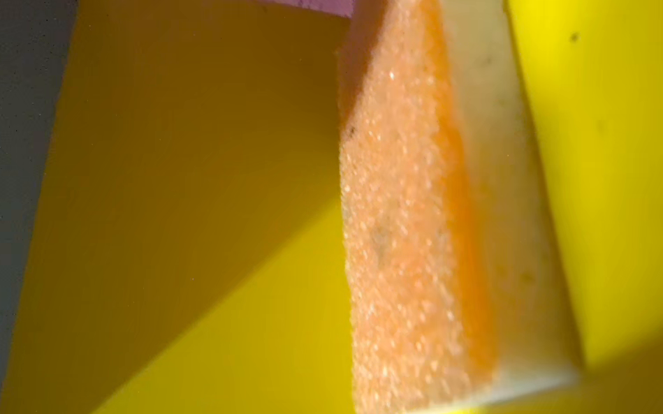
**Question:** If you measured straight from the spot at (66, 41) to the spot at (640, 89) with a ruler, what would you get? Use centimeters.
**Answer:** Roughly 21.4 centimetres in a straight line.

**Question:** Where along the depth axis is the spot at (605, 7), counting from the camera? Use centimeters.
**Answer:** Roughly 6.6 centimetres from the viewpoint.

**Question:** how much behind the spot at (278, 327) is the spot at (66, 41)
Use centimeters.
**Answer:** By about 3.1 centimetres.

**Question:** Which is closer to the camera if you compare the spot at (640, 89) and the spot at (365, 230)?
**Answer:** Going with the spot at (640, 89).

